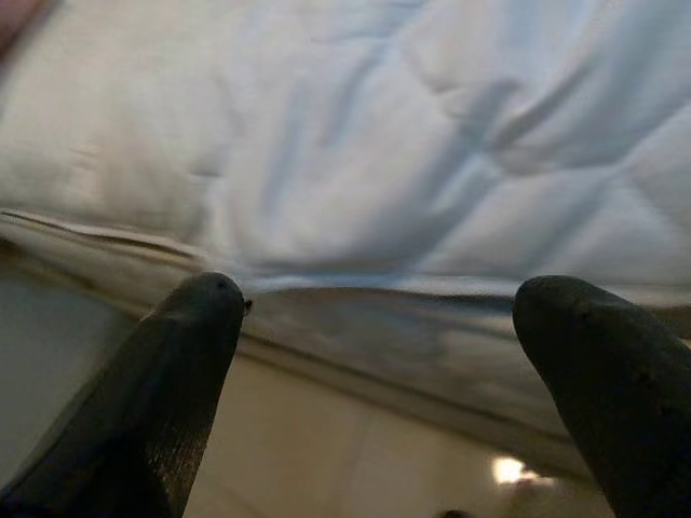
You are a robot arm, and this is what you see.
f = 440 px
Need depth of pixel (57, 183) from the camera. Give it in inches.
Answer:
14.5
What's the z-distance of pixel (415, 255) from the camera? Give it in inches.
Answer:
6.2
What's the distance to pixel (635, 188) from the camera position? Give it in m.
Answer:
0.115
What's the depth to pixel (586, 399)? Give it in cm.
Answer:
7.7
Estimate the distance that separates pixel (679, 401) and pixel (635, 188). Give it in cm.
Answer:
7.5
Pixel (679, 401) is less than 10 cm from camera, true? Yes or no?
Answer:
Yes
